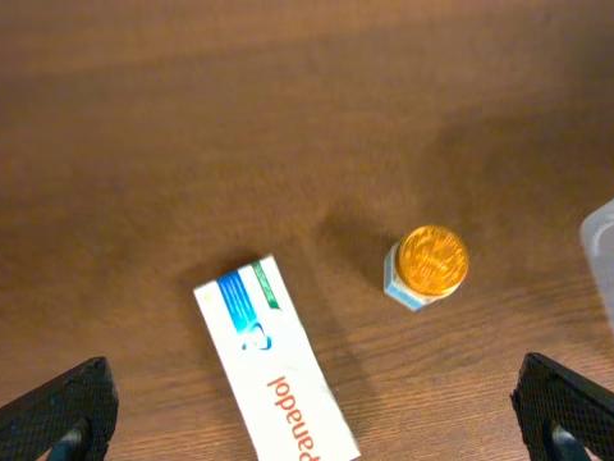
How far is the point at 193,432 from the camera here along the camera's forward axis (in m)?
0.249

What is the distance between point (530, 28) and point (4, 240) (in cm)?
44.3

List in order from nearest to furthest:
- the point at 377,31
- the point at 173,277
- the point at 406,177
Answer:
the point at 173,277, the point at 406,177, the point at 377,31

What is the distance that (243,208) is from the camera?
0.298 metres

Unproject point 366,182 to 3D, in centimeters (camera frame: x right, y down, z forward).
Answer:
(4.4, -3.5, 30.2)

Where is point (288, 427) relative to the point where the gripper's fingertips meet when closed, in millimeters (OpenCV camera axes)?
(-12, 71, 126)

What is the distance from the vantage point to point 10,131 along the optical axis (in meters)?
0.323

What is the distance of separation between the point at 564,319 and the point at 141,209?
298mm

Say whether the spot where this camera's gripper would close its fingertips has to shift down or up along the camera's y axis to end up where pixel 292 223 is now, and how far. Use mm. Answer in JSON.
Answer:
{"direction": "up", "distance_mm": 39}

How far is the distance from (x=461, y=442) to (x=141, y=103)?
329mm

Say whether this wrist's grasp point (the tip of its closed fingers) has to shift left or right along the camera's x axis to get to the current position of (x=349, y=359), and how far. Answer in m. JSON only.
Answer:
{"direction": "right", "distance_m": 0.025}

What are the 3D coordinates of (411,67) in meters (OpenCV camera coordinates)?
(0.085, -0.133, 0.336)

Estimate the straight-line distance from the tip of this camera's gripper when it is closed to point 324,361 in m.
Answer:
0.173

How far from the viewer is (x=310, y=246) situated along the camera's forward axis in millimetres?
287

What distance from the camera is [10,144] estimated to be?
0.320 meters

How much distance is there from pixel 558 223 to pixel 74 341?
0.337m

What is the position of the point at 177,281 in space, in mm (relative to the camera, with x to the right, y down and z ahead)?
(-87, 34, 281)

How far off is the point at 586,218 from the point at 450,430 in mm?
170

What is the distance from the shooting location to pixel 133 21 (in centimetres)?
35.8

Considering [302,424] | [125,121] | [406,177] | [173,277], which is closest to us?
[302,424]

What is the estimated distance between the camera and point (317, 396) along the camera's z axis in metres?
0.227

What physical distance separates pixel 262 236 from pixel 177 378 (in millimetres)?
106

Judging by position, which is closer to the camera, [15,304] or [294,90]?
[15,304]

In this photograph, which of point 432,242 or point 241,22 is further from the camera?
point 241,22

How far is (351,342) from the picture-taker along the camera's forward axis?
0.264 metres

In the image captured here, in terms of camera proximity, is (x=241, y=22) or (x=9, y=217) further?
(x=241, y=22)

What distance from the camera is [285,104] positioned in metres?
0.326
